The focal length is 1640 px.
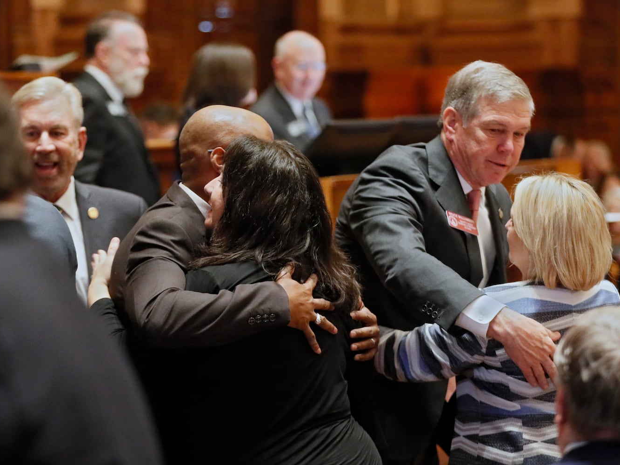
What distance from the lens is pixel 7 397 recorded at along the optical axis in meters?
1.82

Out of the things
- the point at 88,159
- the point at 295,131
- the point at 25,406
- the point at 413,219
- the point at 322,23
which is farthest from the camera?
the point at 322,23

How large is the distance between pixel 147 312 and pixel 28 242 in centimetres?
149

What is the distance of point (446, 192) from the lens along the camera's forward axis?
4962 millimetres

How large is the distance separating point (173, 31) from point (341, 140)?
767 cm

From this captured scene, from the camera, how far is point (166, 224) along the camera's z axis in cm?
396

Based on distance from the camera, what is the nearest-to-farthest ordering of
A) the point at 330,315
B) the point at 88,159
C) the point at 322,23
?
1. the point at 330,315
2. the point at 88,159
3. the point at 322,23

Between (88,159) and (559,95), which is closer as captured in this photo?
(88,159)

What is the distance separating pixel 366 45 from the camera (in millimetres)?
14478

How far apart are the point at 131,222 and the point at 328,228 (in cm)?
159

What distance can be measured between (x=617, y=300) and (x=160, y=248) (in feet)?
3.78

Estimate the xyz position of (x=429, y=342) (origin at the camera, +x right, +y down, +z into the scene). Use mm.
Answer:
(316, 291, 4333)

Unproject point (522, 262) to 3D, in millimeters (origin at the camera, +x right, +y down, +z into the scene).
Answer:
(537, 77, 4138)

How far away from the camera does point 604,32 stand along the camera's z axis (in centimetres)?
1558

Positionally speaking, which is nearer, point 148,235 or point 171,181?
point 148,235

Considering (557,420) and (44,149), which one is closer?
(557,420)

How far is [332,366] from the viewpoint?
3.79m

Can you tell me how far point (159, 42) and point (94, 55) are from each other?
6.19 metres

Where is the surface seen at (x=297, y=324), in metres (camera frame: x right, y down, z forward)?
(-0.03, 0.20, 3.60)

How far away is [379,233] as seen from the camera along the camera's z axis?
4.56m

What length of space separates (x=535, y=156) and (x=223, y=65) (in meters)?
6.30

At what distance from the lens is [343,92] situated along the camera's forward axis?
14.9 metres

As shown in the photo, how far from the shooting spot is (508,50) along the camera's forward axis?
14576 mm
